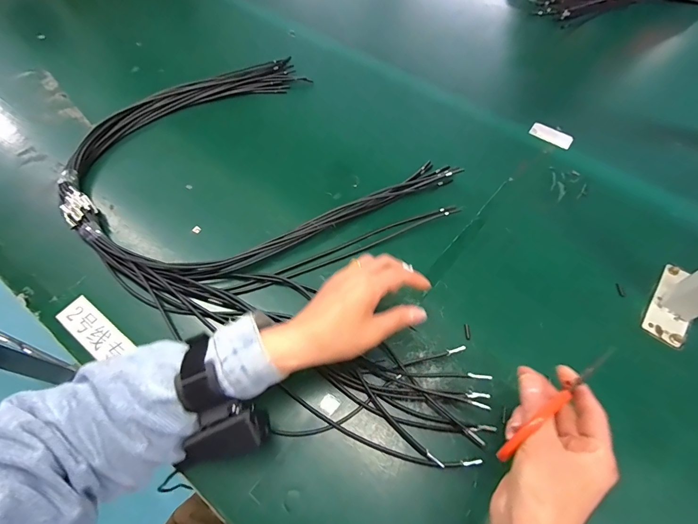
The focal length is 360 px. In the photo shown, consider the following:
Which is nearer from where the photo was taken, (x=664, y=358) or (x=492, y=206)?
(x=664, y=358)

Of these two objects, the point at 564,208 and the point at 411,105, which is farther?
the point at 411,105

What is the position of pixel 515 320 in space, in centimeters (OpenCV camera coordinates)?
(18.8, 6.6, 41.2)

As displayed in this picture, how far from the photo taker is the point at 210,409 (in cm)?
31.2

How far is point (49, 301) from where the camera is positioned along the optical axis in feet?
1.364

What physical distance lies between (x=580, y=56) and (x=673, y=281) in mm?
704

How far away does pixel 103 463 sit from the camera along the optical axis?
11.01 inches

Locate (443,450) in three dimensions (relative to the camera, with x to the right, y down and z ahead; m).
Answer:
(0.087, 0.173, 0.336)

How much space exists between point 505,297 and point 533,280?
0.044 m

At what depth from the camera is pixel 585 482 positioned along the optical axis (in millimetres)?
250

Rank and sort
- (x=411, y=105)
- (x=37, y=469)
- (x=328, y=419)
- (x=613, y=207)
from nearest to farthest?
(x=37, y=469) → (x=328, y=419) → (x=613, y=207) → (x=411, y=105)

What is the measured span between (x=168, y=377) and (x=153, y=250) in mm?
205

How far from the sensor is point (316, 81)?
2.016 ft

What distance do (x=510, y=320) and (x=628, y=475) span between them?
0.561 feet

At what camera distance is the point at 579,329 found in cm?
40.7

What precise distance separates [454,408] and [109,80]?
115.9cm

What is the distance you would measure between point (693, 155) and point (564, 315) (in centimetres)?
36.8

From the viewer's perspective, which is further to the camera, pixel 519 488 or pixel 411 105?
pixel 411 105

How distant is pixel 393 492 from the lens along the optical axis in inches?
12.81

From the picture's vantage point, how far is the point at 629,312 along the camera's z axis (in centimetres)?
41.2

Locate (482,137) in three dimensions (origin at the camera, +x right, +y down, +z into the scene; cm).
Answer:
(20.4, -19.0, 55.7)

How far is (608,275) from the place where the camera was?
432 mm

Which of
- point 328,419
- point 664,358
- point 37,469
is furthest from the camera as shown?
point 664,358
